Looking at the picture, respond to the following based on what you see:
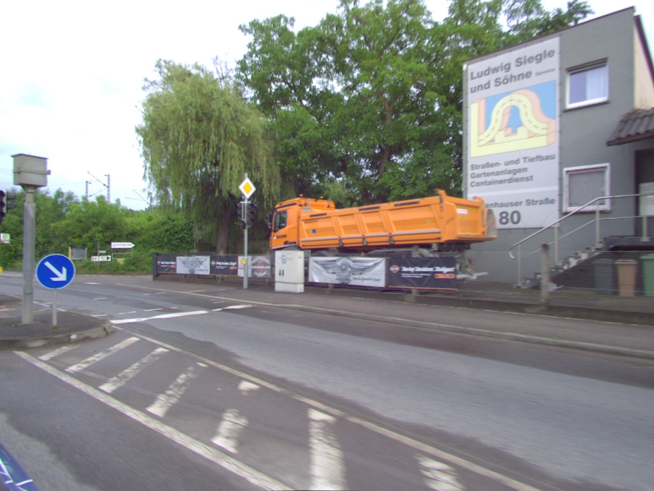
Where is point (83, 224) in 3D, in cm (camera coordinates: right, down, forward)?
(-2142, -185, 3516)

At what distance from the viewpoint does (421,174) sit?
19.3 metres

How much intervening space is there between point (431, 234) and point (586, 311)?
4.29 m

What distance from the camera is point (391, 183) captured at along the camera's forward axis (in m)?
20.2

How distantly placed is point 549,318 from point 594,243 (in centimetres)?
568

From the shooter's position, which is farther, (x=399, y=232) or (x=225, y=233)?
(x=225, y=233)

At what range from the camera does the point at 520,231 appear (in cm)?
1407

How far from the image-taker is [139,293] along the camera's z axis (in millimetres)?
15318

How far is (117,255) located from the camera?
121 ft

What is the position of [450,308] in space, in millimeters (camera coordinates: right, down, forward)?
(2975, 1480, 9967)

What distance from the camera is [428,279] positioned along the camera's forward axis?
10.5 metres

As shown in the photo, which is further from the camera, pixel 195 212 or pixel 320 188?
pixel 320 188

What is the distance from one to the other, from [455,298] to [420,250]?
5.17ft

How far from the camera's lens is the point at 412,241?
12.1m

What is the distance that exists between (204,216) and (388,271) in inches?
664

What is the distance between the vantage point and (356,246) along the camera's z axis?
13574 millimetres

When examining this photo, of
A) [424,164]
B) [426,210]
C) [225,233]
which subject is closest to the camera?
[426,210]

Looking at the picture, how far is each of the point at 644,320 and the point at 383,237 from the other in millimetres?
6730

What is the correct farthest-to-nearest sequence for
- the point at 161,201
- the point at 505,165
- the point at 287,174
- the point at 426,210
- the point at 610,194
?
1. the point at 161,201
2. the point at 287,174
3. the point at 505,165
4. the point at 610,194
5. the point at 426,210

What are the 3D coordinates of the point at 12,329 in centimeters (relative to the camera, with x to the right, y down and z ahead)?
(-560, 144, 708)

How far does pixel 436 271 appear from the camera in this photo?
10466mm

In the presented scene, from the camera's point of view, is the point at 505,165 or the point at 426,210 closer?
the point at 426,210

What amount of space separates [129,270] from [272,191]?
20786 millimetres
